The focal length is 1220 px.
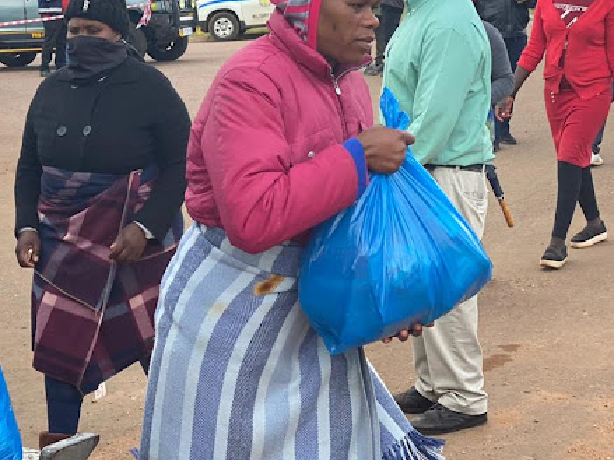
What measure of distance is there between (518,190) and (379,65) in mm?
8765

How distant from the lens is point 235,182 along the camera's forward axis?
2.78m

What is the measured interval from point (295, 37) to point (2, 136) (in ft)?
37.9

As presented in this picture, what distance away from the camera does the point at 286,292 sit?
3002 mm

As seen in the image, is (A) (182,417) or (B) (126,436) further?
(B) (126,436)

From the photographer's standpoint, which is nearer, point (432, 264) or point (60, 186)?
point (432, 264)

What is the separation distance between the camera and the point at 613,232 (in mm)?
8829

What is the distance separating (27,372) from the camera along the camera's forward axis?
20.8 feet

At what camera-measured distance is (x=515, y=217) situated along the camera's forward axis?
31.3 ft

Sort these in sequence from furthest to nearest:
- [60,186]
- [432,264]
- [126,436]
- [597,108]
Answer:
[597,108], [126,436], [60,186], [432,264]

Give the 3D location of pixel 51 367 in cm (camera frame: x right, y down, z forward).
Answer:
(-98, 53, 465)

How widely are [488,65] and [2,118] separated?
36.7ft

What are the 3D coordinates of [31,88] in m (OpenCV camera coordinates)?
(-4.22, -2.17, 18.52)

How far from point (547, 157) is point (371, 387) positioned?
29.3ft

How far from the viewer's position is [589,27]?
777 cm

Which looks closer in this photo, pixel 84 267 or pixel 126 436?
pixel 84 267

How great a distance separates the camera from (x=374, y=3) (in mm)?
3036

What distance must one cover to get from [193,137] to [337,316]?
0.61m

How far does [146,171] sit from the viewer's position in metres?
4.65

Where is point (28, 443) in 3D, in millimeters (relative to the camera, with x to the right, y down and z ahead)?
(-1224, 943, 5341)

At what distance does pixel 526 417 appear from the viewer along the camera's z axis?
5.46m

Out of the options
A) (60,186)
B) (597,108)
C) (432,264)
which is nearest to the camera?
(432,264)

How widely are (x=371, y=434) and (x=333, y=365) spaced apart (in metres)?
0.21
